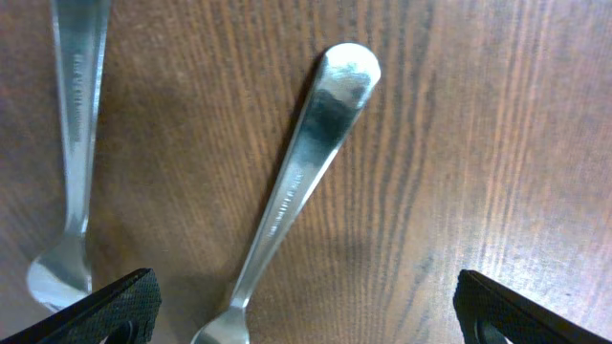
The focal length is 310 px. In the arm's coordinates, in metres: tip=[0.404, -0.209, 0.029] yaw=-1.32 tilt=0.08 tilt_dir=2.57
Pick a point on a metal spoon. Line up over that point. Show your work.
Metal spoon: pixel (347, 77)
Spot straight below the gripper: (308, 214)
Gap right in the picture ~ 0.012 m
Gap up in the picture ~ 0.055 m
Picture right, in the arm's axes = (cos(yaw), sin(yaw)) = (cos(-1.32), sin(-1.32)) = (0.248, -0.969)
Picture up, in the arm's axes = (-sin(yaw), cos(yaw)) = (0.969, 0.248)
Move = gap right * picture right + gap up * picture up = 0.012 * (0.248, -0.969) + 0.055 * (0.969, 0.248) = (0.056, 0.002) m
Target = tip + move = (0.404, -0.209) + (0.056, 0.002) = (0.460, -0.207) m
Length of the move = sqrt(0.056**2 + 0.002**2) = 0.056 m
Already lined up (within 0.02 m)? 0.056 >= 0.02, so no
